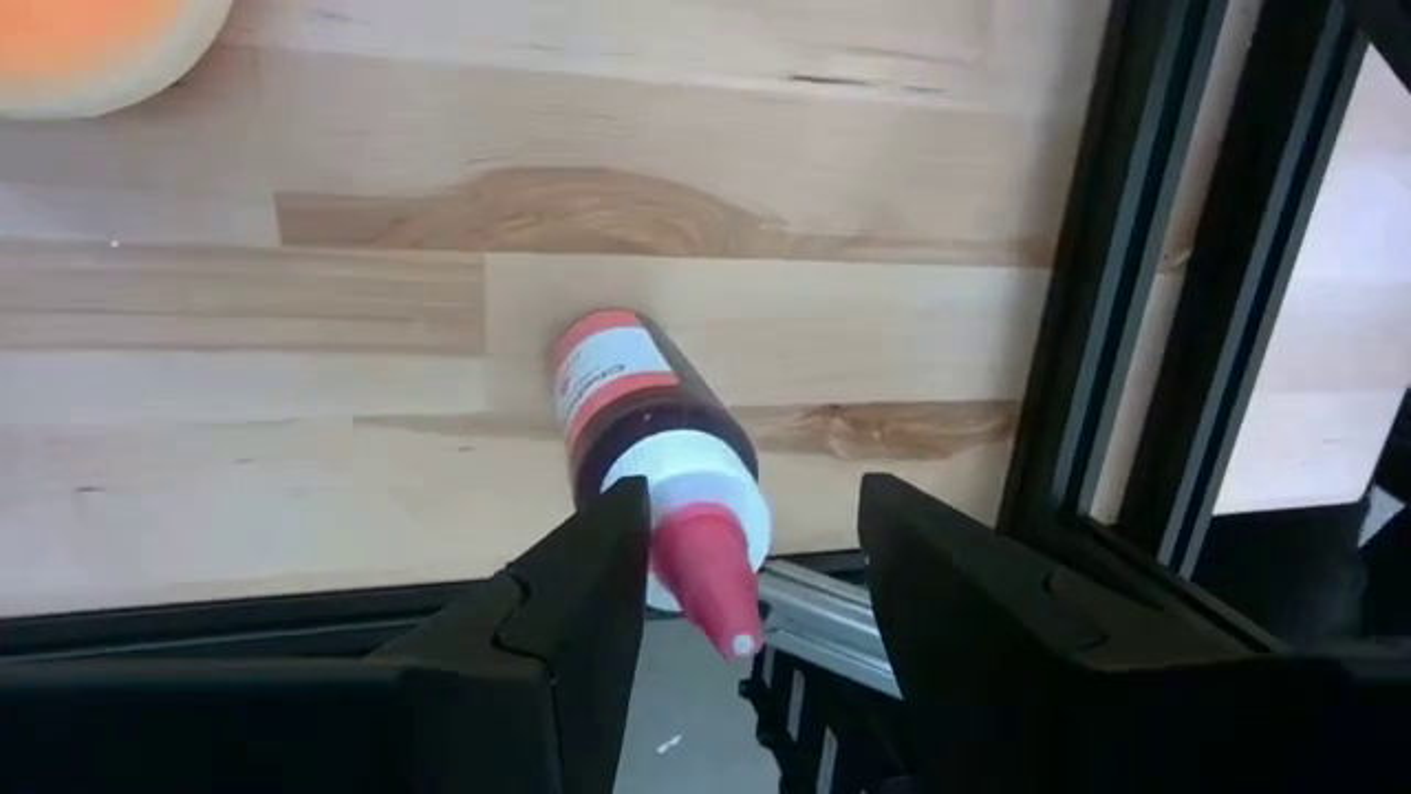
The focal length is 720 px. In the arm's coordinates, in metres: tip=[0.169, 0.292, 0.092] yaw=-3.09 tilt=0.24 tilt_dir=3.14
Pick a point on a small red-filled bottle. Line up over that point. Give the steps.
Small red-filled bottle: at (649, 426)
Going straight down, the gripper lands at: (749, 482)
Offset right in the image ≈ -0.015 m
Offset up in the image ≈ 0.005 m
Image right, in the arm's axes = (cos(yaw), sin(yaw)) = (cos(-3.09), sin(-3.09)) = (-0.999, -0.052)
Image up, in the arm's axes = (-sin(yaw), cos(yaw)) = (0.052, -0.999)
Move = offset right · image right + offset up · image up = -0.015 · (-0.999, -0.052) + 0.005 · (0.052, -0.999) = (0.015, -0.004) m
Goal = tip + move = (0.169, 0.292) + (0.015, -0.004) = (0.184, 0.288) m
Distance to move = √(0.015² + (-0.004)²) = 0.016 m
Lined up before moving (within 0.02 m)? 0.016 < 0.02, so yes
